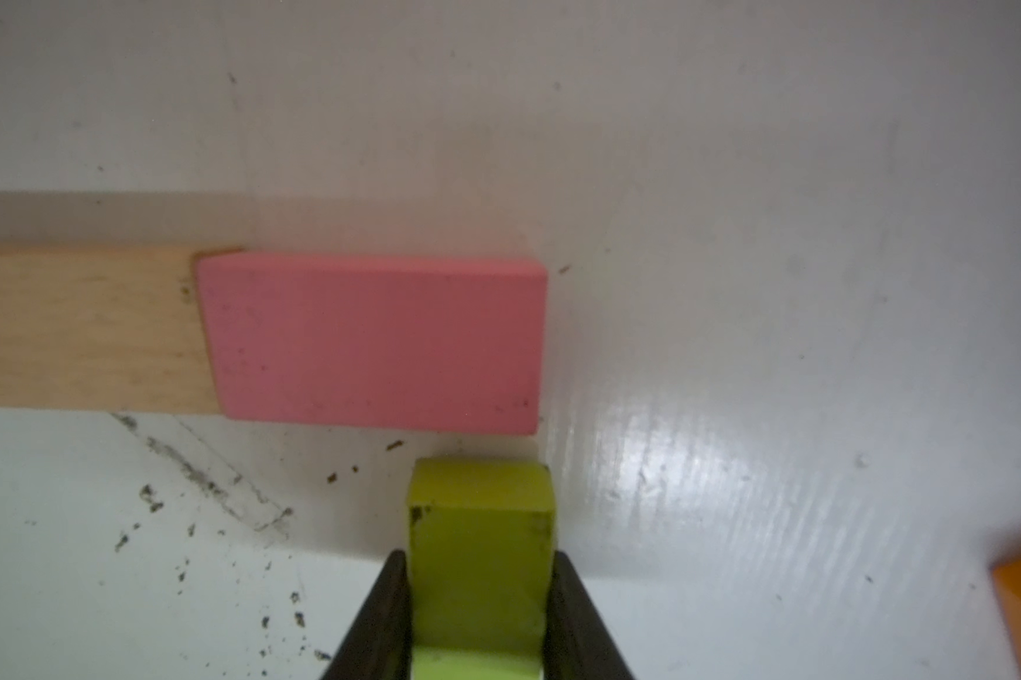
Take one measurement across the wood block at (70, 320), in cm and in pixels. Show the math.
Actual span ≈ 3.1 cm
Edge pixels: (70, 247), (70, 409)
Apparent span = 409 - 247 = 162 px
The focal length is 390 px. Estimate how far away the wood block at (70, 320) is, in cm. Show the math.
Depth = focal length * actual span / apparent span = 390 * 3.1 / 162 = 7.5 cm
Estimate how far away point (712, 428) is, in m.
0.084
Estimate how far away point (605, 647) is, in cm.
6.5
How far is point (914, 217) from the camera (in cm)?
6.8
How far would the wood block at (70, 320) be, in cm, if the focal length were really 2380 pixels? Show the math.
Depth = focal length * actual span / apparent span = 2380 * 3.1 / 162 = 45.5 cm
